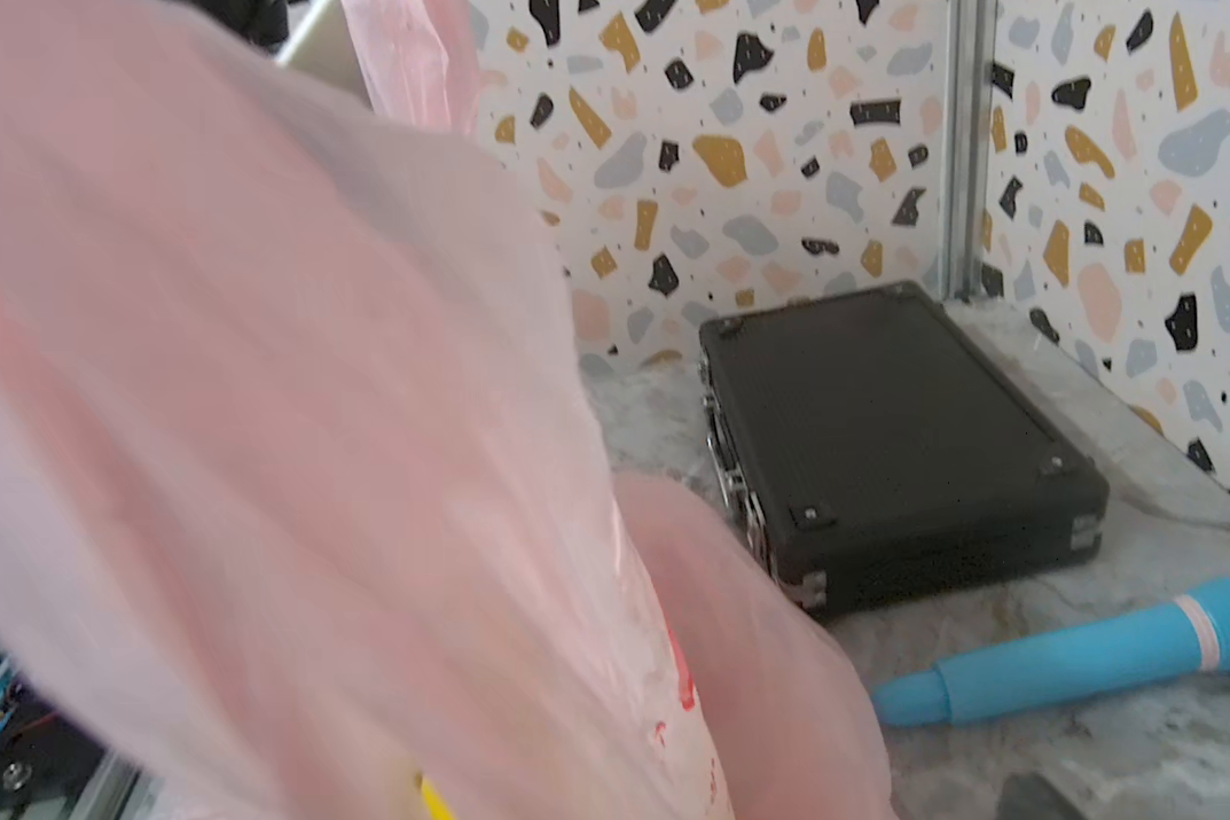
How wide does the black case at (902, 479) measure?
22.0 cm
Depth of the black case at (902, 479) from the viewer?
47.9 cm
